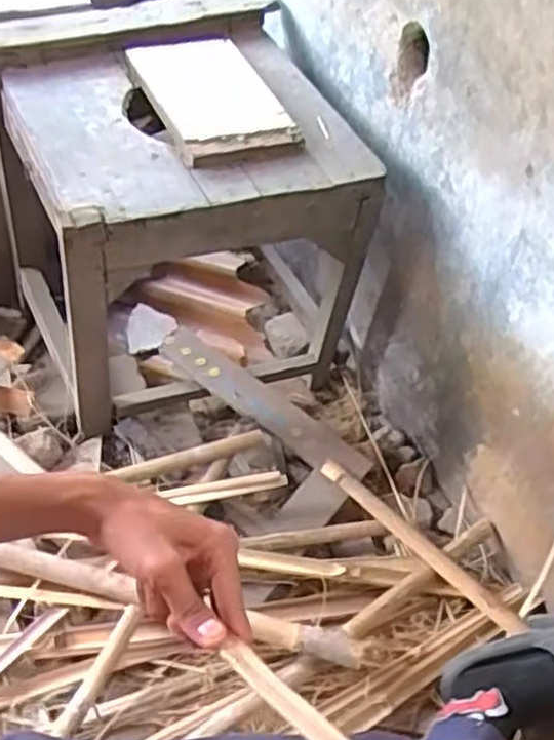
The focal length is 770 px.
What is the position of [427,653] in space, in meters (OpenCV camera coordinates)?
(0.197, 0.372, 0.991)

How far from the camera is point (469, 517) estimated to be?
1143 mm

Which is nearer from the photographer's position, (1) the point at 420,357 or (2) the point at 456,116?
(2) the point at 456,116

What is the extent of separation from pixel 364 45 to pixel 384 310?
382 mm

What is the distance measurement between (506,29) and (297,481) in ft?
2.196

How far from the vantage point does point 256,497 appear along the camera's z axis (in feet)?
3.803

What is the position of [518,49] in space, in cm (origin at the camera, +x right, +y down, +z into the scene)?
(25.7, -33.9, 85.2)

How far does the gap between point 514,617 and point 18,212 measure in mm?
959

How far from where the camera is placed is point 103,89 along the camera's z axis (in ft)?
3.500

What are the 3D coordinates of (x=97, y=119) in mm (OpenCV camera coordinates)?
(-234, -326, 1027)

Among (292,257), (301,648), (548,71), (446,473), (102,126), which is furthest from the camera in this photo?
(292,257)

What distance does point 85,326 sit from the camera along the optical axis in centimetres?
104.7

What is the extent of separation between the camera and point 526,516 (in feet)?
3.428

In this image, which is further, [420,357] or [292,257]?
[292,257]

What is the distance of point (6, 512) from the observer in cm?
50.8

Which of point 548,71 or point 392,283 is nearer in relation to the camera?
point 548,71

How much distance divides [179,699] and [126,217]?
58.6 centimetres

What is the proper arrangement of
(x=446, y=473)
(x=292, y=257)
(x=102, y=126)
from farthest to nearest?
(x=292, y=257), (x=446, y=473), (x=102, y=126)

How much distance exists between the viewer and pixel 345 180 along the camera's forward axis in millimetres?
981

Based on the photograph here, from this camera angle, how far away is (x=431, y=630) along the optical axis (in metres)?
1.036

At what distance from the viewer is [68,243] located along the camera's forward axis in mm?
919

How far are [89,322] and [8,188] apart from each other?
32.0 centimetres

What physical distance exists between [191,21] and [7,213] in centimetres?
41.9
